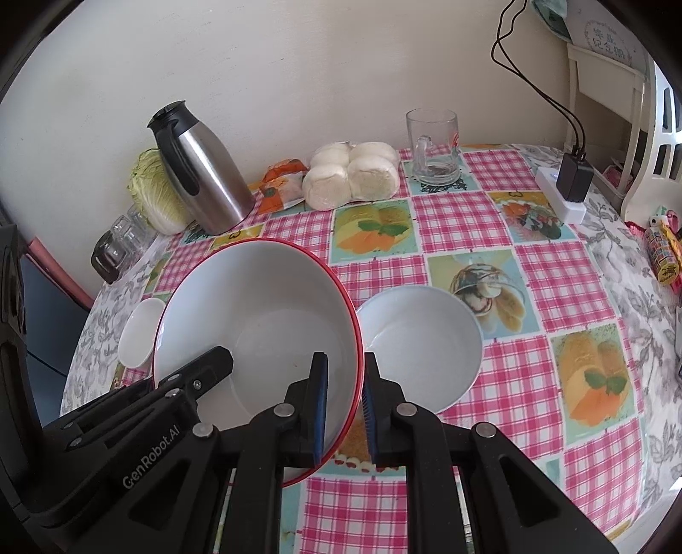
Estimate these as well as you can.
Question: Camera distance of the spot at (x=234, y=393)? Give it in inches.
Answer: about 5.9 inches

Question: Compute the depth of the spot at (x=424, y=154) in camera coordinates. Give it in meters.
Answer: about 0.309 meters

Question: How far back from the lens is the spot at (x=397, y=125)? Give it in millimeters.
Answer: about 466 millimeters

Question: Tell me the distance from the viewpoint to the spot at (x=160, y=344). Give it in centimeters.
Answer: about 12.0 centimeters

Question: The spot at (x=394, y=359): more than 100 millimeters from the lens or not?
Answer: yes

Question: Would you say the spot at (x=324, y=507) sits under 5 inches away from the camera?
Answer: no

